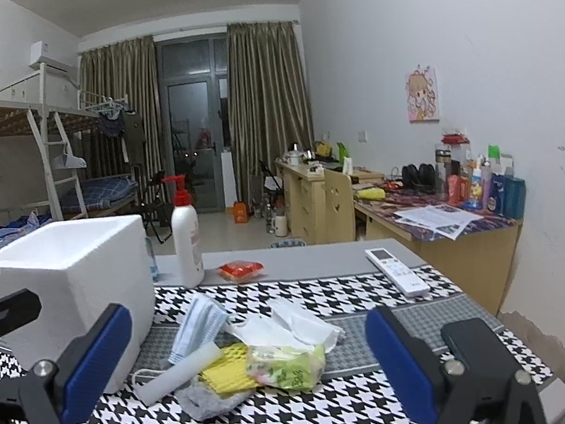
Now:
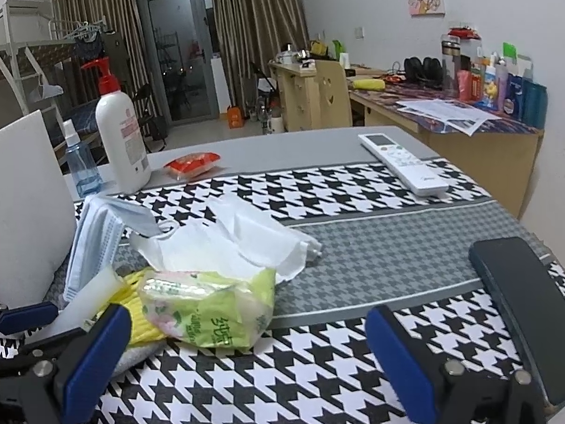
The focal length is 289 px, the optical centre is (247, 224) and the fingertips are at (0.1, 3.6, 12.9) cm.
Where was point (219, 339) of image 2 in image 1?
[296, 383]
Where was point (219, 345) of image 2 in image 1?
[293, 388]
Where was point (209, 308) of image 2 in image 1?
[294, 364]
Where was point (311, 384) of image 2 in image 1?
[348, 406]
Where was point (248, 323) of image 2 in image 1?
[313, 373]
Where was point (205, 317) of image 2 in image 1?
[290, 370]
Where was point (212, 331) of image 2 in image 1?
[293, 378]
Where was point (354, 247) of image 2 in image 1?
[365, 333]
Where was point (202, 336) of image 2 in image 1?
[286, 382]
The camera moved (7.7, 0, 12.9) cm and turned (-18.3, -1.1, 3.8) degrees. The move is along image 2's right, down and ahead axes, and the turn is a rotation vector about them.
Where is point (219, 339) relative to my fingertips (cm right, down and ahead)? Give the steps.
In image 1: (296, 383)
Lens distortion: too large to triangulate
Estimated depth ≈ 15.9 cm
Right of the camera ≈ -1.7 cm
Down from the camera ≈ 6.7 cm
From the fingertips = (right, down, depth) − fingertips = (-1.7, 6.7, 15.9) − (0.1, 3.6, 12.9) = (-1.8, 3.1, 3.0) cm
Would the fingertips close on that exact spot? no
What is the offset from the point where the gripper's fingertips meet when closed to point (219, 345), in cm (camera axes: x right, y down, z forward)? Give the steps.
In image 1: (293, 388)
Lens distortion: too large to triangulate
Estimated depth ≈ 16.0 cm
Right of the camera ≈ -1.7 cm
Down from the camera ≈ 7.2 cm
From the fingertips = (right, down, depth) − fingertips = (-1.7, 7.2, 16.0) − (0.1, 3.6, 12.9) = (-1.8, 3.6, 3.1) cm
Would the fingertips close on that exact spot? no
